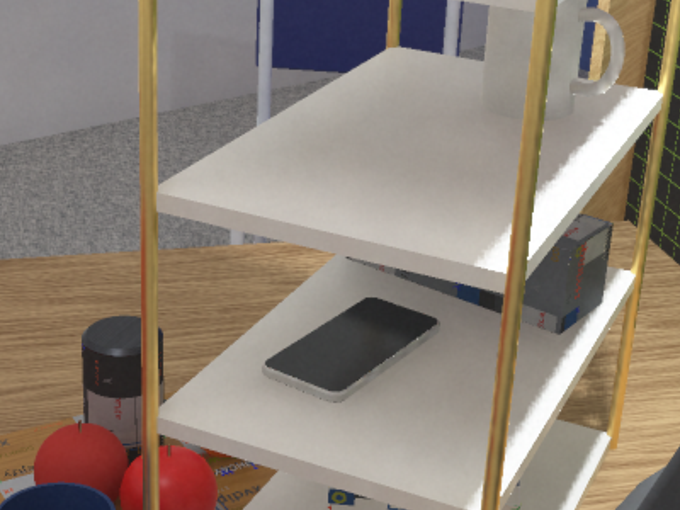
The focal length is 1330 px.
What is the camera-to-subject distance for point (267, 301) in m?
1.425

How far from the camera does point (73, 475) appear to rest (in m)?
1.028

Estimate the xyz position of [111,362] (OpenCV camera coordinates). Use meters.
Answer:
(-0.182, 0.086, 1.065)

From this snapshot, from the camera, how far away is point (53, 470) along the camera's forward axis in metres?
1.032

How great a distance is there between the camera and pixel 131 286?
1.442 metres

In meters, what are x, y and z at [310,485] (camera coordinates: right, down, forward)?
(-0.024, 0.189, 1.097)

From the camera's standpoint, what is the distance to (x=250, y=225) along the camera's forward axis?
79.4 cm

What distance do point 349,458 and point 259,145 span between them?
21.8cm

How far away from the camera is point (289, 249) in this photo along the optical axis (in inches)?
61.05

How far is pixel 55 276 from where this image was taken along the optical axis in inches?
57.29

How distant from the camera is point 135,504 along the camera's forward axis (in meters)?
1.009

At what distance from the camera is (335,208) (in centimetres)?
80.6

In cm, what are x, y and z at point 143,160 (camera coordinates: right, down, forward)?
(-11.9, -5.7, 80.3)
